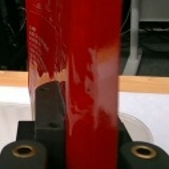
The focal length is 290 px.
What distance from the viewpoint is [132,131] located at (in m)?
0.192

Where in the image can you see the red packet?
(79, 49)

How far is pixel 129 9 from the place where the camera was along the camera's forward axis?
163.6cm

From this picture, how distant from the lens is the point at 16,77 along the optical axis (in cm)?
44.4

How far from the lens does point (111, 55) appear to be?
53 mm

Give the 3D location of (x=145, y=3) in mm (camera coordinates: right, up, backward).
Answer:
(320, 435, -1634)

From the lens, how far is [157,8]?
64.78 inches

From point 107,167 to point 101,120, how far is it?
11mm

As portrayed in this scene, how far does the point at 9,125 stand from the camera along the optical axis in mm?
229

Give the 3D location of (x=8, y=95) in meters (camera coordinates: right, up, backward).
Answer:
(-0.105, -0.015, -0.387)

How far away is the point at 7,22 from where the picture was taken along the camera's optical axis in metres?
1.624

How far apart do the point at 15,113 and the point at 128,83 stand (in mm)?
229

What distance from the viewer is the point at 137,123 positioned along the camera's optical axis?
189 mm

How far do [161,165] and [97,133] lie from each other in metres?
0.022
